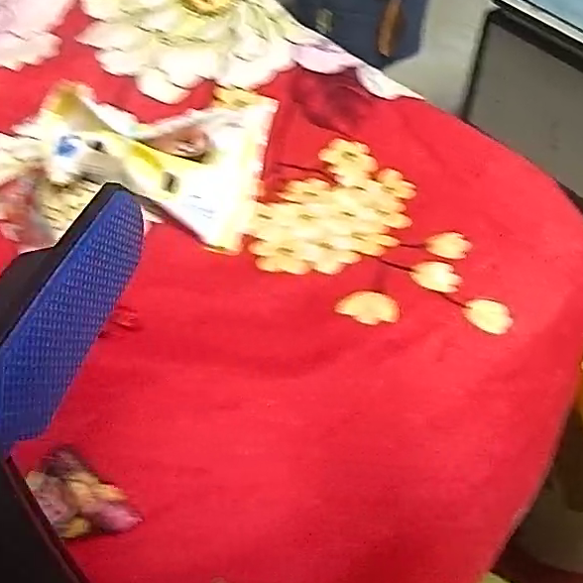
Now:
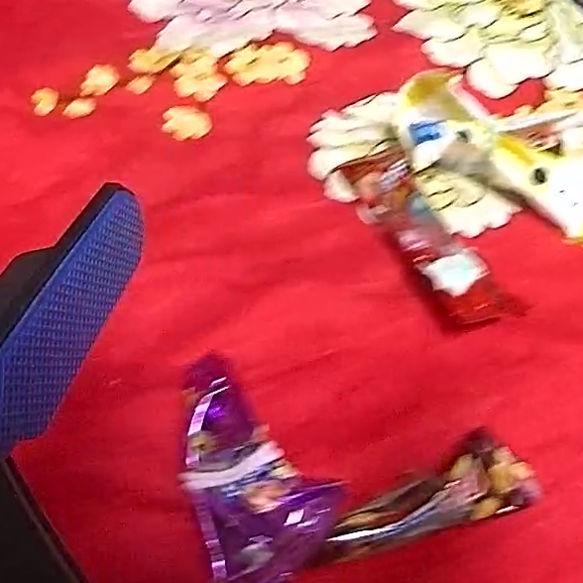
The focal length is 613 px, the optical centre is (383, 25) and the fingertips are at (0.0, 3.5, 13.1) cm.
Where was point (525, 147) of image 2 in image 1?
[162, 153]
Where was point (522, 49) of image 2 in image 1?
[198, 50]
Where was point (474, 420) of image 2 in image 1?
[66, 438]
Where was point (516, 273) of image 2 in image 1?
[142, 285]
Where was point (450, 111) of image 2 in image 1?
[90, 122]
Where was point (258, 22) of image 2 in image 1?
out of view
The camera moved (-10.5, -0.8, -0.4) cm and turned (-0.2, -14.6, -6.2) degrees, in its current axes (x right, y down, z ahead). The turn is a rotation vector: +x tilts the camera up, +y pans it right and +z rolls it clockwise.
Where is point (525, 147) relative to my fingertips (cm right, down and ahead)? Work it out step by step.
Match in image 1: (162, 153)
Lens distortion: too large to triangulate
Depth ~ 28.2 cm
Right of the camera ~ 6.8 cm
Down from the camera ~ 5.8 cm
From the fingertips = (right, down, depth) - fingertips = (6.8, 5.8, 28.2) - (0.0, 3.5, 13.1) = (6.8, 2.3, 15.1) cm
Would the fingertips close on that exact spot? no
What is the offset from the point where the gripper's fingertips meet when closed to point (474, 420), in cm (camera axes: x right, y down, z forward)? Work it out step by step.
Match in image 1: (66, 438)
Lens distortion: too large to triangulate
Depth ~ 16.9 cm
Right of the camera ~ 3.0 cm
Down from the camera ~ 13.0 cm
From the fingertips = (right, down, depth) - fingertips = (3.0, 13.0, 16.9) - (0.0, 3.5, 13.1) = (3.0, 9.5, 3.8) cm
Would the fingertips close on that exact spot? no
